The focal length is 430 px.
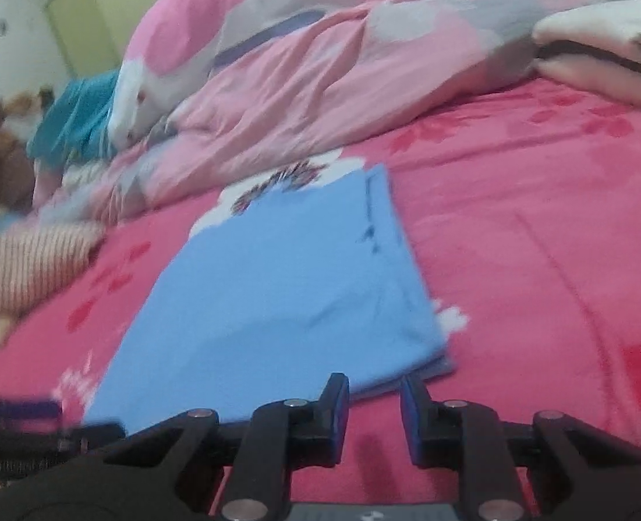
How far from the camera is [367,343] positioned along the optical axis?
206 millimetres

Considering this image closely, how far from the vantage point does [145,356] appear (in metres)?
0.30

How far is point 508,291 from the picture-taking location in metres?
0.21

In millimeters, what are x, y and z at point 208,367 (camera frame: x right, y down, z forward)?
(-69, 63, 250)

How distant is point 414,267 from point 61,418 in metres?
0.29

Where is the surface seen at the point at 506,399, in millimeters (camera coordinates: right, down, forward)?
(75, 56, 159)

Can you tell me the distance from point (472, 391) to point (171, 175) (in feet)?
2.22

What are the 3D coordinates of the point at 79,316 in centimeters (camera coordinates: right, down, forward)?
(-30.8, 6.7, 48.7)

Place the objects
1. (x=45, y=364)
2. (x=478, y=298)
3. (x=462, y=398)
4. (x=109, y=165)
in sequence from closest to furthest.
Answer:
(x=462, y=398), (x=478, y=298), (x=45, y=364), (x=109, y=165)

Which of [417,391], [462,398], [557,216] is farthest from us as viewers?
[557,216]

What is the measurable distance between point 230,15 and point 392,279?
0.74m

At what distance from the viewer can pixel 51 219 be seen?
2.863ft

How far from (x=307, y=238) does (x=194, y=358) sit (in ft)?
0.42

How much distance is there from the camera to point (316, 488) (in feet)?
0.53

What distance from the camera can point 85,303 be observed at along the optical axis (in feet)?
1.71

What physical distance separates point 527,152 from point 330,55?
389 mm

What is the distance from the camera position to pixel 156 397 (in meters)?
0.25

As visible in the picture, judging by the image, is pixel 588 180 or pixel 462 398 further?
pixel 588 180

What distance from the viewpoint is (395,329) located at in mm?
203

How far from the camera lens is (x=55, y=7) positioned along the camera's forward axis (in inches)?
76.15

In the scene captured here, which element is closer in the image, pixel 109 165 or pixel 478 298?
pixel 478 298

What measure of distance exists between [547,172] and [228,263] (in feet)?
0.90

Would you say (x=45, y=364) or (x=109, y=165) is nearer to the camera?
(x=45, y=364)
